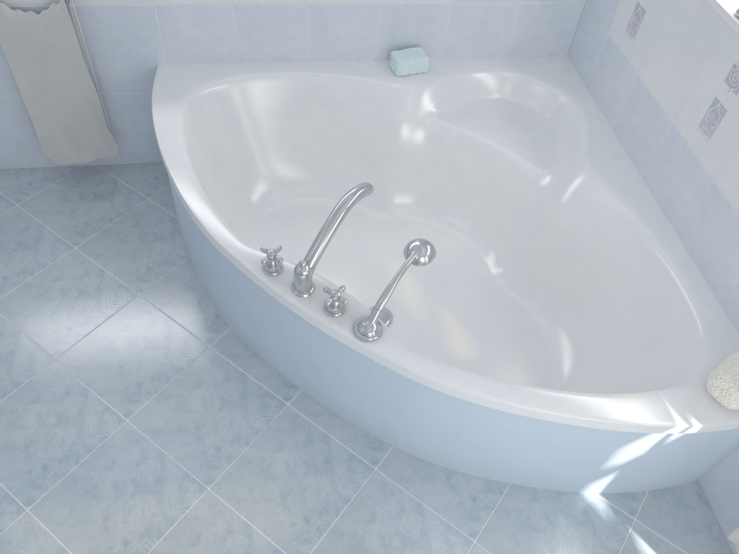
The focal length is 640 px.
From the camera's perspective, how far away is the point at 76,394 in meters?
1.93

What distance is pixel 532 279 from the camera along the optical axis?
7.31 feet

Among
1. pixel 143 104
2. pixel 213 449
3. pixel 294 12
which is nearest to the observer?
pixel 213 449

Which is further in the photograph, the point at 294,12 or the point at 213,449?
the point at 294,12

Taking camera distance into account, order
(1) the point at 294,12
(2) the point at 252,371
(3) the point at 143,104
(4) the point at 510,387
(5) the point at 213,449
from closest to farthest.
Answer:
1. (4) the point at 510,387
2. (5) the point at 213,449
3. (2) the point at 252,371
4. (1) the point at 294,12
5. (3) the point at 143,104

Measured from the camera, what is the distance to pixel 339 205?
162 centimetres

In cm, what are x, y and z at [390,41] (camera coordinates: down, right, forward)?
(-86, 8, 234)

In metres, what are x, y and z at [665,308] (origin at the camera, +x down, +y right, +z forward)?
(0.09, 0.84, 1.82)

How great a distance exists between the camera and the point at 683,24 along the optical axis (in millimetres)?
1818

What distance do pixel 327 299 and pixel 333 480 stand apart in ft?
1.78

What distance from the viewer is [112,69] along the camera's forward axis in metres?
2.26

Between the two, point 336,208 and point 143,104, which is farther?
point 143,104

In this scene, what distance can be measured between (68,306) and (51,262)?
8.7 inches

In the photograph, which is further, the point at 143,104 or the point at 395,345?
the point at 143,104

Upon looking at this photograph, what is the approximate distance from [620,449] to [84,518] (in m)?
1.41

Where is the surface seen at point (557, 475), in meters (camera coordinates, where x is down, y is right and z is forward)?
(0.55, 0.52, 1.76)

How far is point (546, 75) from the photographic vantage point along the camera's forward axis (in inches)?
94.9

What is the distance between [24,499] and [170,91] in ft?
4.38

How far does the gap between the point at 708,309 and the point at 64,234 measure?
2.12 m

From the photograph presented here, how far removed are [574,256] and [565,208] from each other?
0.53ft

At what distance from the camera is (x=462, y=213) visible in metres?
2.42

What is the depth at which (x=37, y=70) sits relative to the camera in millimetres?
2148

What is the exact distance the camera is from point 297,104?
235 cm
